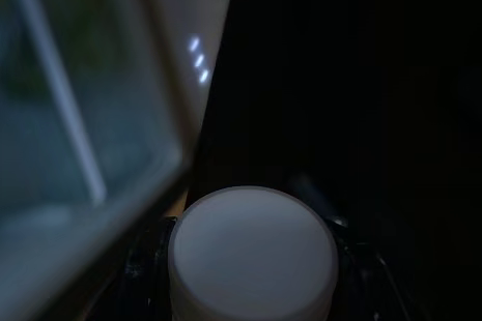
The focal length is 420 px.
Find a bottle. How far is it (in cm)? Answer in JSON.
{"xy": [253, 255], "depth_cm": 8.5}
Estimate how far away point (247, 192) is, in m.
0.10
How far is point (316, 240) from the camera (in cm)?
8.8
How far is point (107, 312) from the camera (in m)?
0.07
